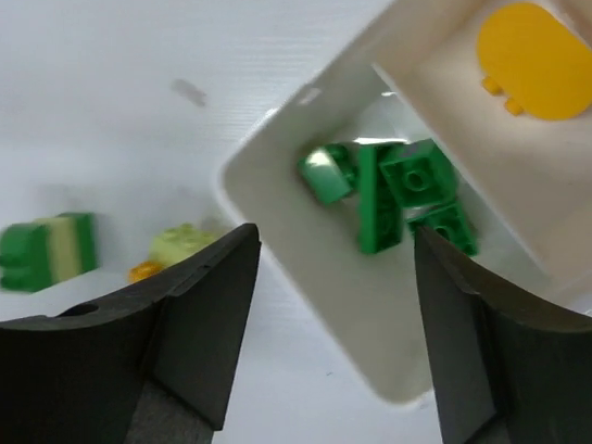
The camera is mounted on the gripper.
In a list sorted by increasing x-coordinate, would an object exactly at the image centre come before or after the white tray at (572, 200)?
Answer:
before
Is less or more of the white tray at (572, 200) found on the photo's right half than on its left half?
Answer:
more
